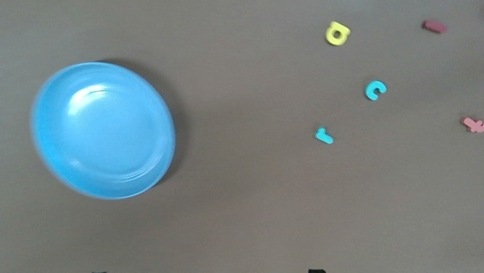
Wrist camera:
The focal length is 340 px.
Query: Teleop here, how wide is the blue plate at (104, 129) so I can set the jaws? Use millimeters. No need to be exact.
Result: 200 millimeters
